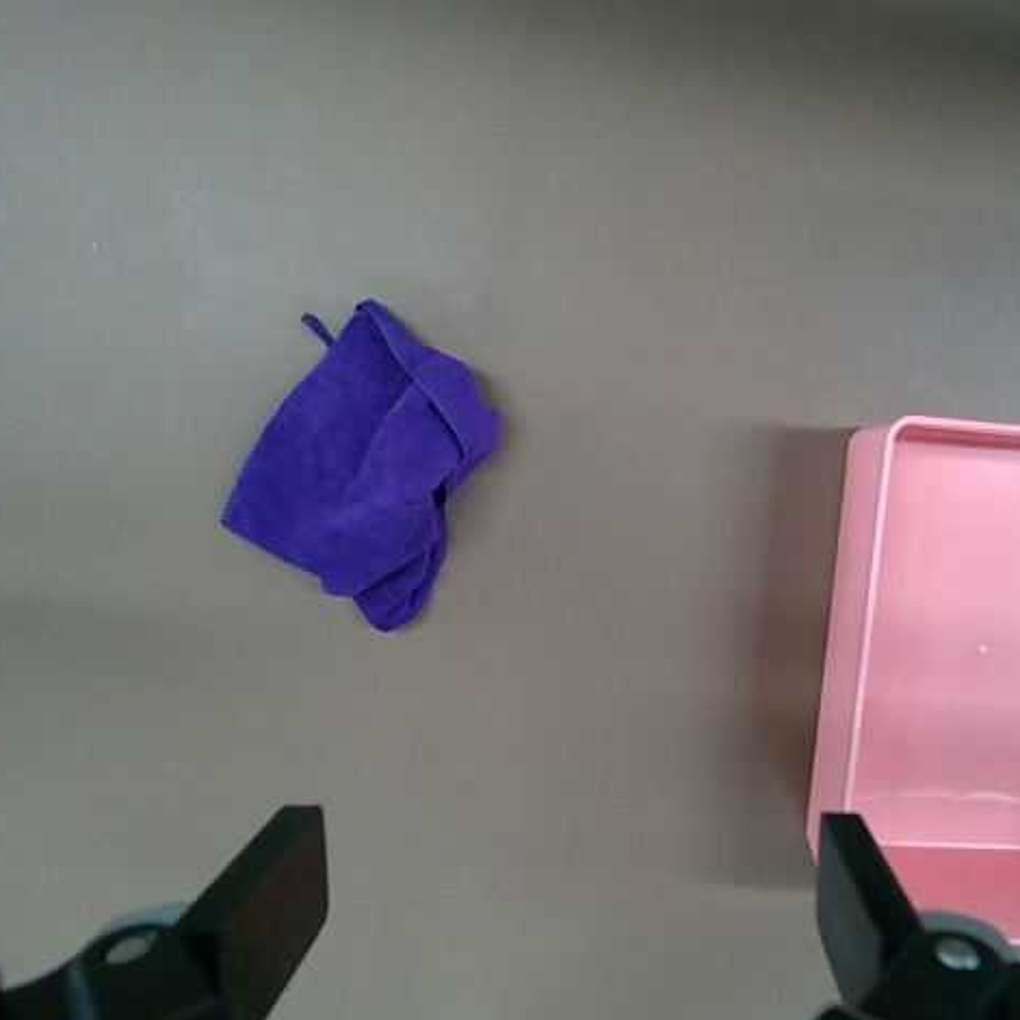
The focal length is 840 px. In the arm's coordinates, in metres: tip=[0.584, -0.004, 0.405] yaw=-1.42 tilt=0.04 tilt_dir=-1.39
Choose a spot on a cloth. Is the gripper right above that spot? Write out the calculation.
Cloth: pixel (354, 471)
Where the gripper would land: (588, 543)
Error right in the picture ≈ -0.146 m
Error up in the picture ≈ 0.052 m
Picture right, in the arm's axes = (cos(yaw), sin(yaw)) = (cos(-1.42), sin(-1.42)) = (0.150, -0.989)
Picture up, in the arm's axes = (-sin(yaw), cos(yaw)) = (0.989, 0.150)
Move = error right · picture right + error up · picture up = -0.146 · (0.150, -0.989) + 0.052 · (0.989, 0.150) = (0.030, 0.152) m
Goal = tip + move = (0.584, -0.004) + (0.030, 0.152) = (0.614, 0.148) m
Length of the move = √(0.030² + 0.152²) = 0.155 m
Lined up (within 0.02 m)? 0.155 ≥ 0.02, so no
